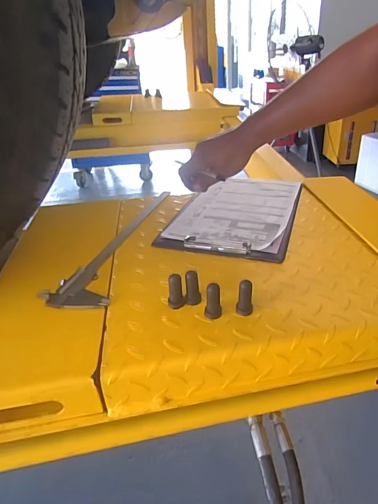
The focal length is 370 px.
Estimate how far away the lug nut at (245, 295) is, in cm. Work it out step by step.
Edge pixels: (244, 279), (244, 316)
Real size ≈ 4.8 cm
Apparent size = 316 − 279 = 37 px
Distance from the camera = focal length × real size / apparent size = 370 × 4.8 / 37 = 48.0 cm
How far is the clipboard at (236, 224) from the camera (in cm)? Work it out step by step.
Edge pixels: (155, 238), (285, 255)
Real size ≈ 27.3 cm
Apparent size = √((285 − 155)² + (255 − 238)²) = 131 px
Distance from the camera = focal length × real size / apparent size = 370 × 27.3 / 131 = 77.1 cm
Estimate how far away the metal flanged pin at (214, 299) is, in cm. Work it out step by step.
Edge pixels: (213, 282), (213, 319)
Real size ≈ 4.8 cm
Apparent size = 319 − 282 = 37 px
Distance from the camera = focal length × real size / apparent size = 370 × 4.8 / 37 = 48.0 cm
